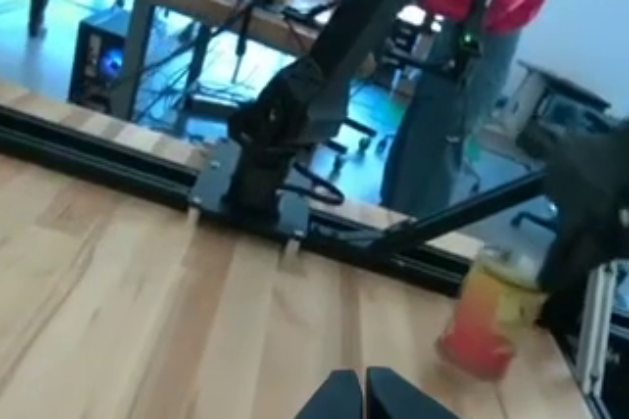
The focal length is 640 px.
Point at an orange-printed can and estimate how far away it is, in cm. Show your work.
Location: (502, 300)
Endpoints: (461, 369), (522, 260)
Apparent size = sqrt((522 - 461)**2 + (369 - 260)**2) = 125 px
Physical size ~ 11.1 cm
Depth = focal length * physical size / apparent size = 640 * 11.1 / 125 = 56.8 cm
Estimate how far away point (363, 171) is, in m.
3.271
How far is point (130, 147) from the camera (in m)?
0.709
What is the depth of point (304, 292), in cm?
60.8
